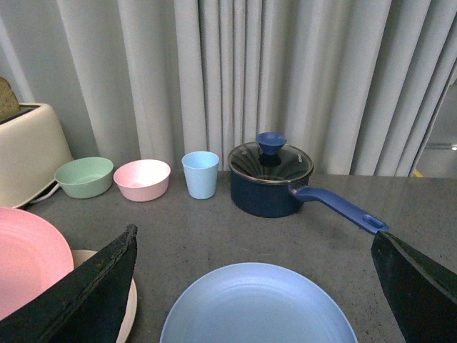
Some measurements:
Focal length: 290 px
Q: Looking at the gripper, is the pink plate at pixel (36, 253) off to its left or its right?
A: Left
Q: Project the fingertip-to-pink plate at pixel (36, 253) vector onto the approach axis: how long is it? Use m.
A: 0.210 m
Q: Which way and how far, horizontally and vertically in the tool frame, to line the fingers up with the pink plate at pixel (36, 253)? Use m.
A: Left: 0.279 m; down: 0.223 m
